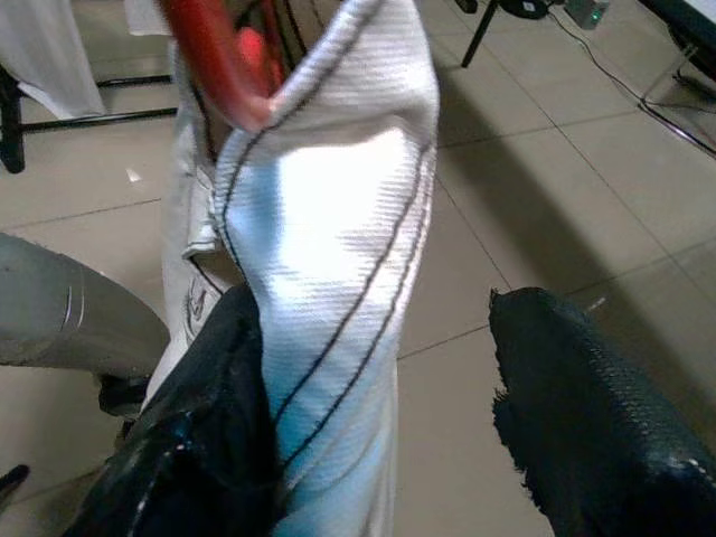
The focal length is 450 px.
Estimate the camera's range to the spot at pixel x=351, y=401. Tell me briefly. Depth: 7.0 cm.
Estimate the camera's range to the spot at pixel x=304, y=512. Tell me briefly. Depth: 7.3 cm.
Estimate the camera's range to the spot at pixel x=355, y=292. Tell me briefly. Depth: 6.9 cm.
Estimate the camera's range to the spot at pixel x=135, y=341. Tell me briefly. Depth: 45.6 cm.
